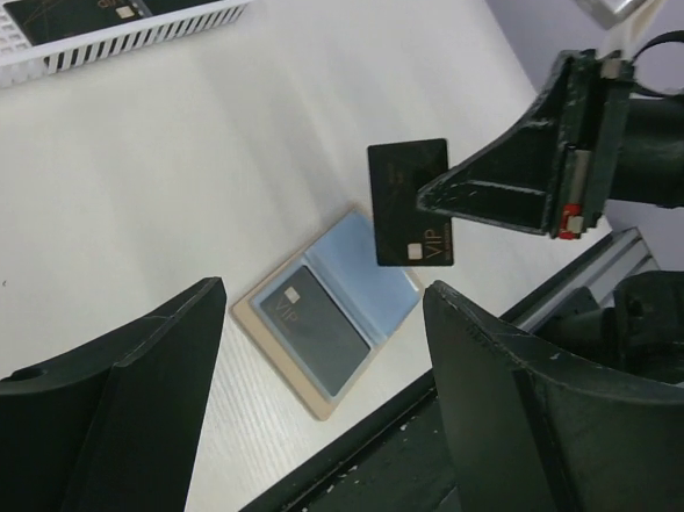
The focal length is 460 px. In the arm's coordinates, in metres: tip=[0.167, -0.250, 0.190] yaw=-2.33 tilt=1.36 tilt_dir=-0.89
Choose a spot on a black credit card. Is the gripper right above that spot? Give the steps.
Black credit card: pixel (414, 238)
Going straight down, the gripper lands at: (181, 367)
Offset right in the image ~ 0.122 m
Offset up in the image ~ 0.085 m
Image right, in the arm's axes = (cos(yaw), sin(yaw)) = (cos(-2.33), sin(-2.33)) = (-0.688, -0.725)
Image up, in the arm's axes = (-sin(yaw), cos(yaw)) = (0.725, -0.688)
Move = offset right * image right + offset up * image up = 0.122 * (-0.688, -0.725) + 0.085 * (0.725, -0.688) = (-0.022, -0.147) m
Goal = tip + move = (0.167, -0.250) + (-0.022, -0.147) = (0.145, -0.397) m
Length of the move = sqrt((-0.022)**2 + (-0.147)**2) = 0.149 m
Lined up (within 0.02 m)? 0.149 >= 0.02, so no
